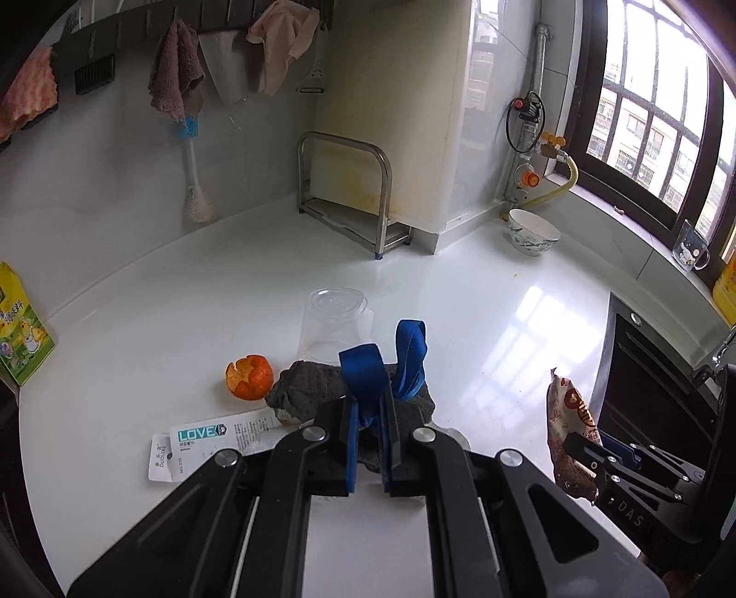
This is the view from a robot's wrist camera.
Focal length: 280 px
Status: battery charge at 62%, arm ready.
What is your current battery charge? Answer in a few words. 62%
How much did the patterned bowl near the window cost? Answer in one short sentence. I can't tell its price from the photo.
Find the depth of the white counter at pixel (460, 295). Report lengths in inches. 15.2
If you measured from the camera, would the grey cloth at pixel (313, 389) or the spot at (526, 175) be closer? grey cloth at pixel (313, 389)
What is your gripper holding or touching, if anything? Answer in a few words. A dark grey cloth
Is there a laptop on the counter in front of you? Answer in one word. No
